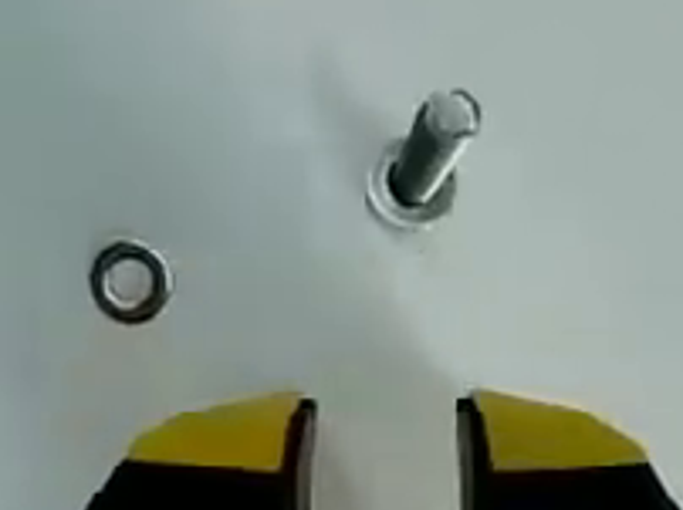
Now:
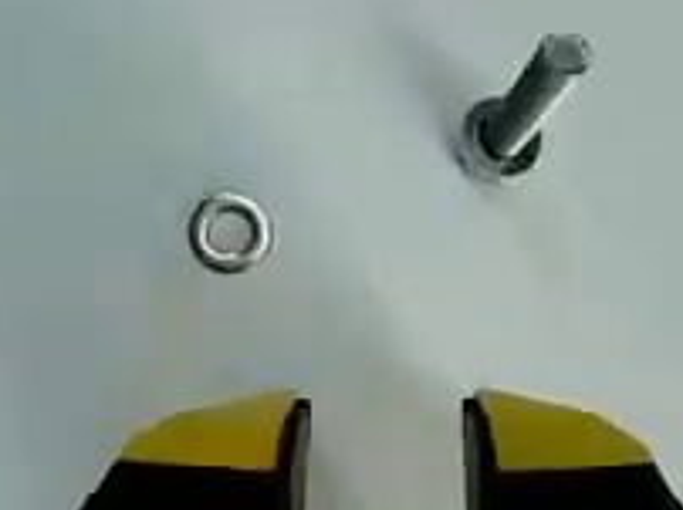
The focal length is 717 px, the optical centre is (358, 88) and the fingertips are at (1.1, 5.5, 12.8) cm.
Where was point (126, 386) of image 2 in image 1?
[48, 432]
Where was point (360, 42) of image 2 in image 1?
[267, 74]
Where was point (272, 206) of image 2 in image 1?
[171, 251]
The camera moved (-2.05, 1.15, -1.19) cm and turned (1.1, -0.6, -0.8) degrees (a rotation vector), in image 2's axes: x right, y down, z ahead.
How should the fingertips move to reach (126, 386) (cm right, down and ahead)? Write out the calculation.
Same point in image 1: (48, 432)
Lens distortion: too large to triangulate
Estimated depth ≈ 15.2 cm
Right of the camera ≈ -5.5 cm
Down from the camera ≈ 7.1 cm
Offset = (right, down, depth) − fingertips = (-5.5, 7.1, 15.2) − (1.1, 5.5, 12.8) = (-6.6, 1.6, 2.4) cm
If I closed now, would that point be between the fingertips? no
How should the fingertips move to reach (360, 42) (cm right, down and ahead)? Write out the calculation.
Same point in image 1: (267, 74)
Lens distortion: small
Corrected for the turn = (267, 74) rotated by (-1.1, 0.6, 0.8) degrees = (275, 87)
Shift in x = 275 − 360 = -85 px
Pixels from centre = 275 − 358 = -83 px
Depth = (focal length × move right − pixels from centre × move ahead) / shift = (717 × (-2.05) − (-83) × (-1.19)) / (-85) = (-1469.85 − 98.77) / (-85) = -1568.62 / (-85) = 18.5 cm
Right of the camera = (x − centre x) × depth / focal length = (360 − 358) × 18.5 / 717 = 0.1 cm
Down from the camera = (y − centre y) × depth / focal length = (42 − 88) × 18.5 / 717 = -1.2 cm
Offset = (right, down, depth) − fingertips = (0.1, -1.2, 18.5) − (1.1, 5.5, 12.8) = (-1.0, -6.7, 5.7) cm
If I closed now, would that point be between the fingertips? no
